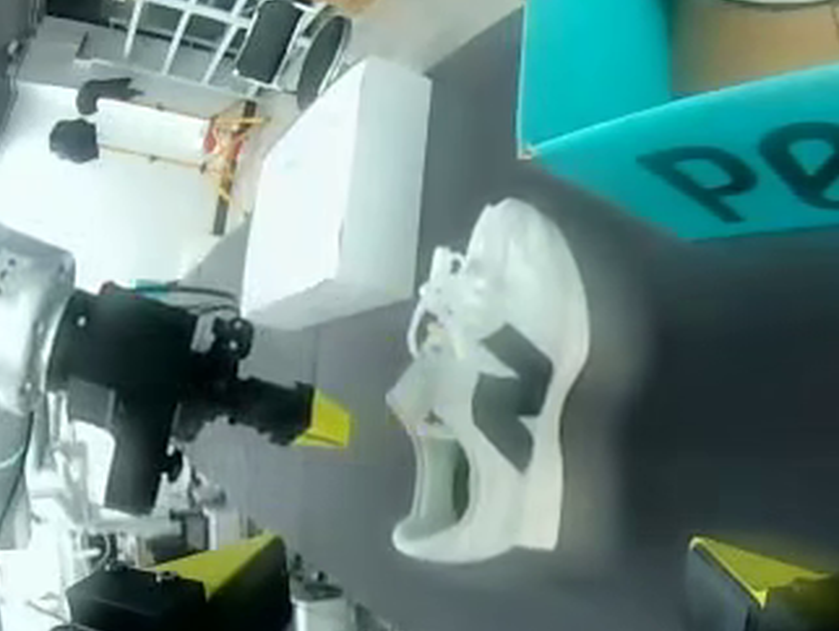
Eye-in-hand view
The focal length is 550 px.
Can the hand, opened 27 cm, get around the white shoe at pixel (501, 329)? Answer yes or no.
yes
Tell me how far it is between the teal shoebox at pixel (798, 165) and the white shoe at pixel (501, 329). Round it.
~24 cm
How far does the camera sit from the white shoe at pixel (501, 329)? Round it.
Maybe 40 cm.
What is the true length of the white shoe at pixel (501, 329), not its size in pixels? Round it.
Best guess, 28 cm.
